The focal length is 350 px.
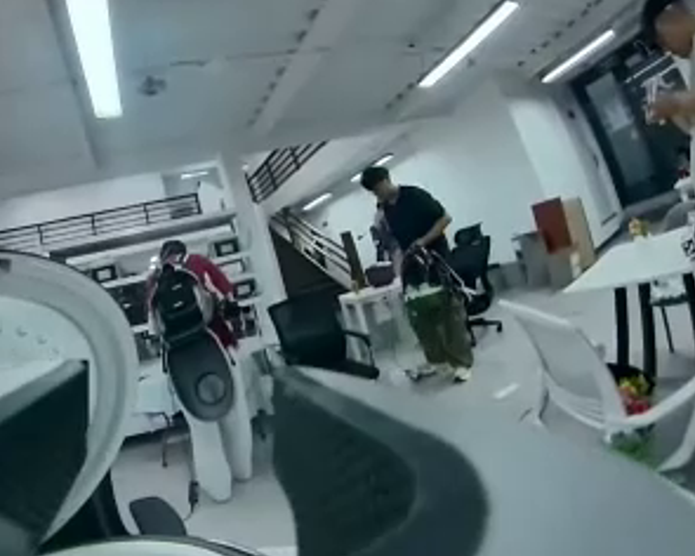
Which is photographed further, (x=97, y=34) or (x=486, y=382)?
(x=486, y=382)

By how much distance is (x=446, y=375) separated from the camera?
121.73 inches

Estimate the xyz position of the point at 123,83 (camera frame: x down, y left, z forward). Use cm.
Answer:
(-141.6, 153.7, 196.7)

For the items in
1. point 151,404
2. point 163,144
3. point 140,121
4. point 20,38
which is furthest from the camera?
point 163,144

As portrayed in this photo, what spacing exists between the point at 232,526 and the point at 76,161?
333.5 centimetres

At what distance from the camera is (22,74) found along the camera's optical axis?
4.301 feet

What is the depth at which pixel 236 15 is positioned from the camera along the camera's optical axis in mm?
1849

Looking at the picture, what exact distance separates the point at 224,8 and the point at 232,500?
292.9 cm

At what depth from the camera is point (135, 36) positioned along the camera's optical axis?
1.583m

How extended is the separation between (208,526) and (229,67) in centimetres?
305.4

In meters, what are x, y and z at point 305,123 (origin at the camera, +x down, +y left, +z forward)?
(-1.785, 0.404, 3.990)

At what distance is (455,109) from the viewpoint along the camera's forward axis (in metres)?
4.700

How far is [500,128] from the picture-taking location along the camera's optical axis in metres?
4.386

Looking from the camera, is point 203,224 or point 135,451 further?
point 203,224

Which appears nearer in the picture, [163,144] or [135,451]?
[135,451]

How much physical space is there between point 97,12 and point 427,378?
3.344 metres

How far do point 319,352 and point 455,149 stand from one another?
3.460 metres

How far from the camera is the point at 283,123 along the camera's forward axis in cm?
383.4

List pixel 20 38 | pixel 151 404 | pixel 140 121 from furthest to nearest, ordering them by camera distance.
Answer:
pixel 140 121 → pixel 151 404 → pixel 20 38

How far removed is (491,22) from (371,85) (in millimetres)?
1542

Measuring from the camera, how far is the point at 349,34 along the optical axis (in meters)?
2.611

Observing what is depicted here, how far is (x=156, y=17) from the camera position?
1.530 m

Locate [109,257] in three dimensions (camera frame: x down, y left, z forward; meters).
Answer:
(-0.103, 2.036, 2.657)
